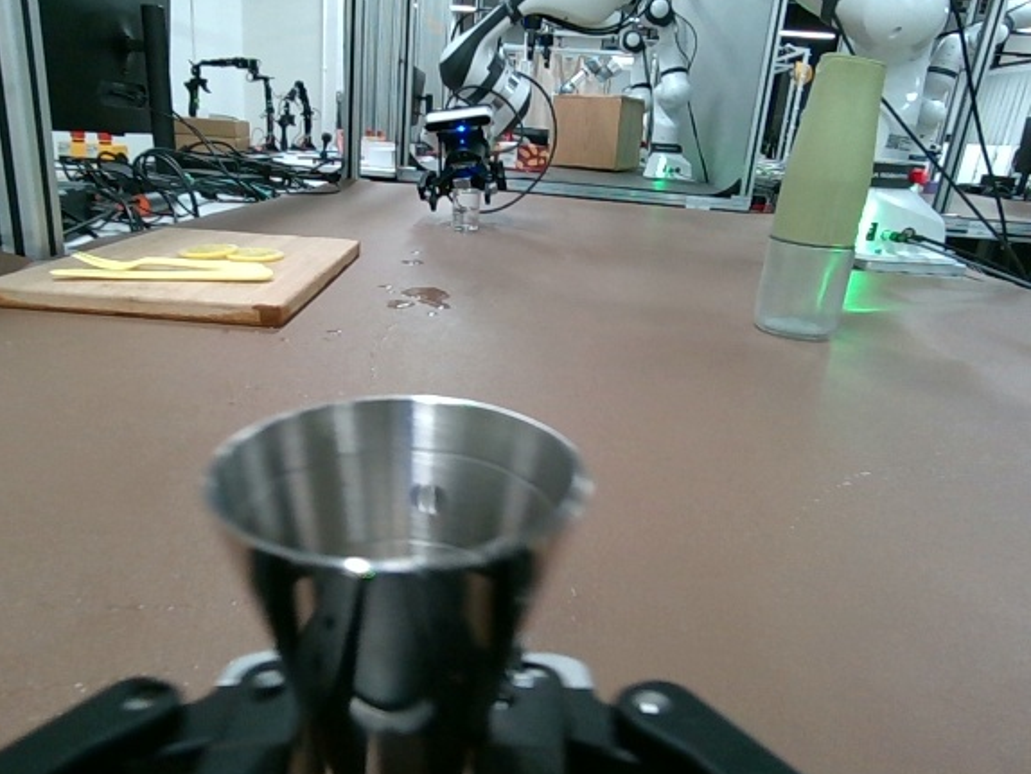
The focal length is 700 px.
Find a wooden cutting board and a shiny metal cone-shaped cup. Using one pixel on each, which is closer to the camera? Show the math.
Wooden cutting board: at (315, 261), depth ≈ 69.7 cm
Shiny metal cone-shaped cup: at (394, 523), depth ≈ 11.2 cm
Compare the depths: 11.2 < 69.7
Closer to the camera: shiny metal cone-shaped cup
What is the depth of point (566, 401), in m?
0.431
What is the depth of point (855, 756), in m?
0.191
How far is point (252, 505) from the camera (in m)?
0.095
